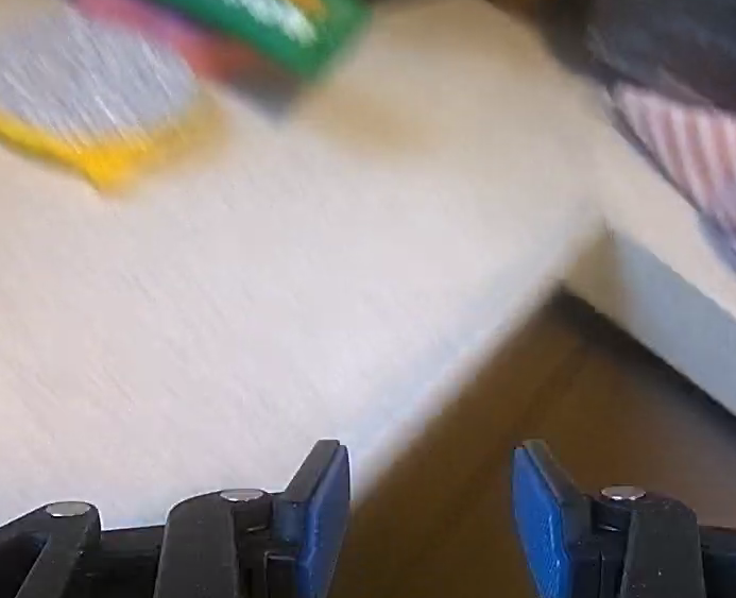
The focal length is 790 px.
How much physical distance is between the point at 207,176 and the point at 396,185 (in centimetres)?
10.8

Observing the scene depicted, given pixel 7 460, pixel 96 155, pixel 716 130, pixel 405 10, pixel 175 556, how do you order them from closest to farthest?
pixel 175 556, pixel 7 460, pixel 96 155, pixel 716 130, pixel 405 10

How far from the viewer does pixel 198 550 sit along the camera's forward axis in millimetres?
87

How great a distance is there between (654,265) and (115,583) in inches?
16.75

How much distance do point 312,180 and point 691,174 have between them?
0.907 ft

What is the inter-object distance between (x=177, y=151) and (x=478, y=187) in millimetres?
177

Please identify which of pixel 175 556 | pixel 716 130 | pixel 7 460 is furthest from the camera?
pixel 716 130

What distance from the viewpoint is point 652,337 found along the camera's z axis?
17.92 inches

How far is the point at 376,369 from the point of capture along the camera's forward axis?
33.2cm

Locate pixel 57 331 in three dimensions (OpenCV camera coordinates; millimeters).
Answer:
(-118, 13, 283)

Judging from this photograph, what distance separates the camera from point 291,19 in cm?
35.9

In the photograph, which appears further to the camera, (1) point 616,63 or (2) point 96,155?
(1) point 616,63

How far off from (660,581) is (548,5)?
63.5 centimetres

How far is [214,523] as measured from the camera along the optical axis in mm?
94

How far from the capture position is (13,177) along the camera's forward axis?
0.328m

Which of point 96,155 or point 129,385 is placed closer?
point 129,385

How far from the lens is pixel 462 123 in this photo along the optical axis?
1.654 feet

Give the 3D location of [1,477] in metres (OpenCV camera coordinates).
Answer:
(-0.121, 0.059, 0.236)

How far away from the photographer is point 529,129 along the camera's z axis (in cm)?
53.1

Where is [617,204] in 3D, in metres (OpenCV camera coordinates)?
(0.166, -0.062, 0.504)

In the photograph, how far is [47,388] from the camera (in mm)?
266

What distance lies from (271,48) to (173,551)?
1.035 ft

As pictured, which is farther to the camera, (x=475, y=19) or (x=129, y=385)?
(x=475, y=19)
